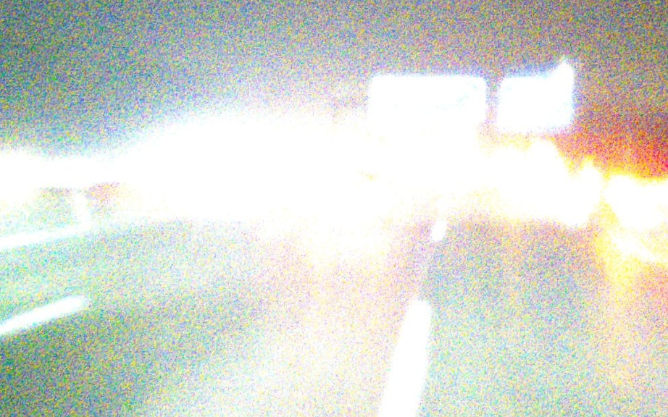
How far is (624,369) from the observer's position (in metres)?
8.51

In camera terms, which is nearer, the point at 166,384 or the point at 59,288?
the point at 166,384

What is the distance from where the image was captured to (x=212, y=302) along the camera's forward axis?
12.8m

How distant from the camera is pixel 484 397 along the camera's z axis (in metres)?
7.67

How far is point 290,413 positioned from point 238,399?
546 millimetres

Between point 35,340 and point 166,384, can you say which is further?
point 35,340

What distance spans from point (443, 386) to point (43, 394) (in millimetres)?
2620

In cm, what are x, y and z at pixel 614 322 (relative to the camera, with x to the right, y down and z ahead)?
(272, 106, 1121)

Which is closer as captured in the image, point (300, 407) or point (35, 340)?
point (300, 407)

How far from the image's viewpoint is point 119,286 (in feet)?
46.7

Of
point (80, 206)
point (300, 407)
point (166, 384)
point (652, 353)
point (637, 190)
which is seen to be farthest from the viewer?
point (80, 206)

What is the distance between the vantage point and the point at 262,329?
10.6 m

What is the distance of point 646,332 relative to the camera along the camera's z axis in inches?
420

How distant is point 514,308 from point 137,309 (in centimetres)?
386

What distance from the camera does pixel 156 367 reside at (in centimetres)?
889

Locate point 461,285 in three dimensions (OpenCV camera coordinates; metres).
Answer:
(1.57, 0.91, 14.43)

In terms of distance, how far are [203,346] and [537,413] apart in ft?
11.8

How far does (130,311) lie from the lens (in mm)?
11908

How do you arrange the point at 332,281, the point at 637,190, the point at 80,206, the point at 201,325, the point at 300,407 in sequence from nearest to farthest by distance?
the point at 300,407 < the point at 201,325 < the point at 332,281 < the point at 637,190 < the point at 80,206

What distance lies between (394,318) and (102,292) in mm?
3864

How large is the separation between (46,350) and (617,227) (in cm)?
1817

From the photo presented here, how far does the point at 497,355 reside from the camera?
9.46m

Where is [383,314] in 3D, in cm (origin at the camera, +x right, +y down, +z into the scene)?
(51, 103, 1197)
